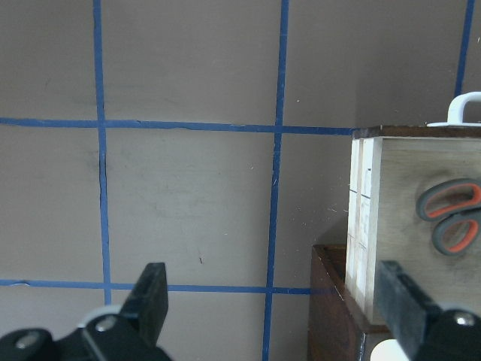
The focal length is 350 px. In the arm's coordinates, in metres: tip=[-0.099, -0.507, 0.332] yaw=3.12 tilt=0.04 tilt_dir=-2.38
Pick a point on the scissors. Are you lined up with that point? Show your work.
Scissors: pixel (453, 201)
Where the gripper would land: (252, 166)
Offset right in the picture: about 0.212 m
Offset up in the picture: about -0.027 m
Picture right, in the arm's axes = (cos(yaw), sin(yaw)) = (cos(3.12), sin(3.12)) = (-1.000, 0.022)
Picture up, in the arm's axes = (-sin(yaw), cos(yaw)) = (-0.022, -1.000)
Move = offset right * picture right + offset up * picture up = 0.212 * (-1.000, 0.022) + (-0.027) * (-0.022, -1.000) = (-0.211, 0.032) m
Goal = tip + move = (-0.099, -0.507) + (-0.211, 0.032) = (-0.310, -0.475) m
Length of the move = sqrt((-0.211)^2 + 0.032^2) = 0.213 m
Lined up (within 0.02 m)? 0.213 >= 0.02, so no
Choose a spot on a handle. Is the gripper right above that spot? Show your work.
Handle: pixel (453, 186)
Where the gripper would land: (252, 166)
Offset right in the picture: about 0.209 m
Offset up in the picture: about -0.010 m
Picture right, in the arm's axes = (cos(yaw), sin(yaw)) = (cos(3.12), sin(3.12)) = (-1.000, 0.022)
Picture up, in the arm's axes = (-sin(yaw), cos(yaw)) = (-0.022, -1.000)
Move = offset right * picture right + offset up * picture up = 0.209 * (-1.000, 0.022) + (-0.010) * (-0.022, -1.000) = (-0.209, 0.015) m
Goal = tip + move = (-0.099, -0.507) + (-0.209, 0.015) = (-0.308, -0.492) m
Length of the move = sqrt((-0.209)^2 + 0.015^2) = 0.210 m
Lined up (within 0.02 m)? 0.210 >= 0.02, so no
